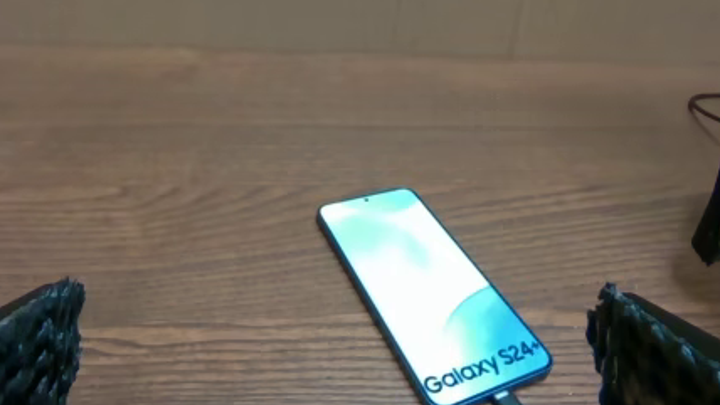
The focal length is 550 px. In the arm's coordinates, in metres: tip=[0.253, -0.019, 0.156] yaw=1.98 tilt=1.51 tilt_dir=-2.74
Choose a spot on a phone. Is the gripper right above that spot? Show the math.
Phone: pixel (470, 353)
Where the gripper would land: below the picture
Gap right in the picture ≈ 0.083 m
Gap up in the picture ≈ 0.118 m
Picture right, in the arm's axes = (cos(yaw), sin(yaw)) = (cos(1.98), sin(1.98)) = (-0.398, 0.917)
Picture up, in the arm's axes = (-sin(yaw), cos(yaw)) = (-0.917, -0.398)
Move = gap right · picture right + gap up · picture up = 0.083 · (-0.398, 0.917) + 0.118 · (-0.917, -0.398) = (-0.141, 0.029) m
Goal = tip + move = (0.253, -0.019) + (-0.141, 0.029) = (0.112, 0.010) m
Distance to move = √((-0.141)² + 0.029²) = 0.144 m
Lined up (within 0.02 m)? 0.144 ≥ 0.02, so no
